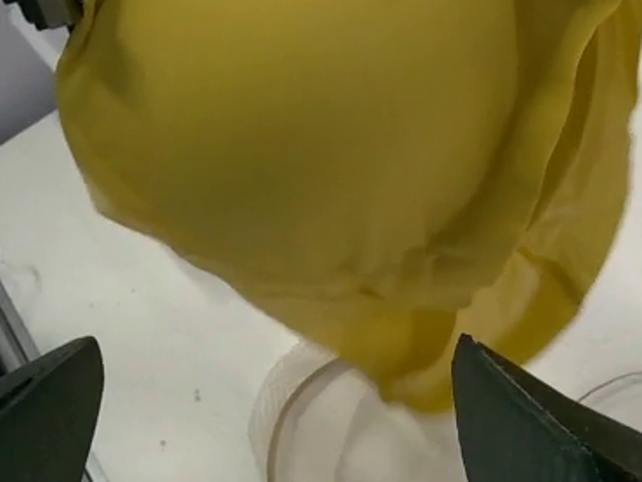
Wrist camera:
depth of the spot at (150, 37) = 17.8 cm
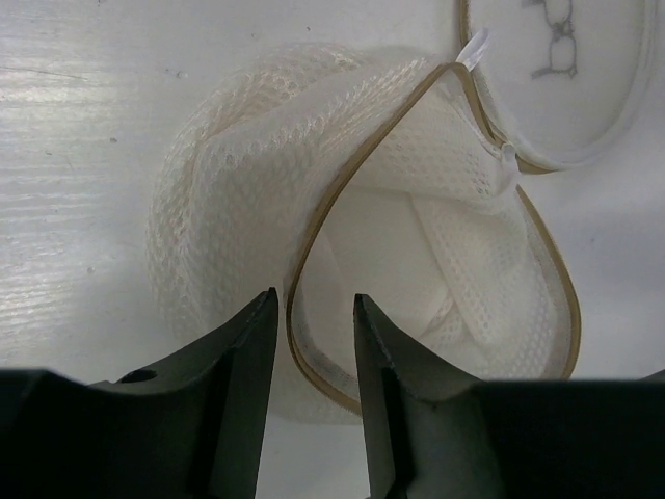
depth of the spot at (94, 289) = 16.2 cm
